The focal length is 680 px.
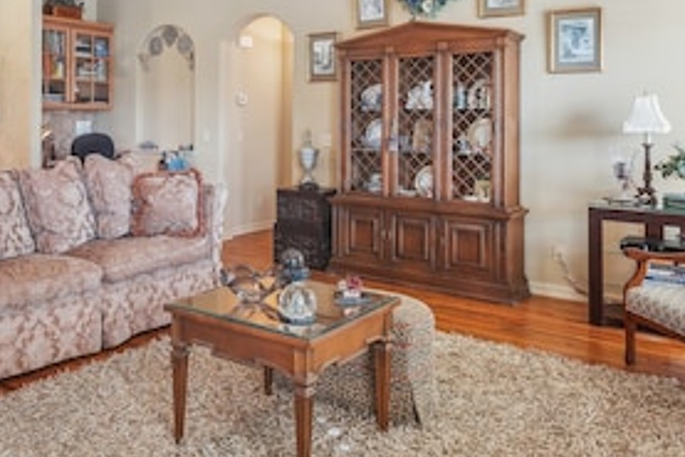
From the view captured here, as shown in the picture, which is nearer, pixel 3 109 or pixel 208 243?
pixel 208 243

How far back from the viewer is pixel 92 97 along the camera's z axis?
7.22 m

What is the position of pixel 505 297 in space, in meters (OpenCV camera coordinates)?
(1.07, 0.42, 5.00)

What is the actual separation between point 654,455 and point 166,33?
604 cm

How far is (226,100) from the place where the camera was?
6.80 metres

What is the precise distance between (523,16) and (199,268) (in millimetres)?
2956

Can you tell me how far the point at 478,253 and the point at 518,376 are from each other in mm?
1559

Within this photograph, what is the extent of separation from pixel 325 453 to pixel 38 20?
5.26m

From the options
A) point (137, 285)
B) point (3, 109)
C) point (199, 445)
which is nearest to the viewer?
point (199, 445)

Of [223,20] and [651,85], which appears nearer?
[651,85]

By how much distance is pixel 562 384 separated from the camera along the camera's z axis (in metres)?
3.54

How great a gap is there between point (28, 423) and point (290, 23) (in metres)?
4.26

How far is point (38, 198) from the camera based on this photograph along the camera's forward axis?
3.75m

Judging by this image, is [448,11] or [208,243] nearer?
[208,243]

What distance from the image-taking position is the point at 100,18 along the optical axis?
7462mm

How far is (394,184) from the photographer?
5360mm

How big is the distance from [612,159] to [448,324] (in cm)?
165

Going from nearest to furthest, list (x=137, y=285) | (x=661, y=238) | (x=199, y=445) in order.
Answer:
(x=199, y=445), (x=137, y=285), (x=661, y=238)

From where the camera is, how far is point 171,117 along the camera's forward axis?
733 cm

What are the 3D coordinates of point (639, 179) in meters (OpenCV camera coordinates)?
(1.91, -0.37, 4.78)

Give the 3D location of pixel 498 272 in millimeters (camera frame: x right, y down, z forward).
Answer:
(1030, 260, 4998)

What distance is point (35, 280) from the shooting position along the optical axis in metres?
3.24

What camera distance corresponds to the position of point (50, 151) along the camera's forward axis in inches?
272
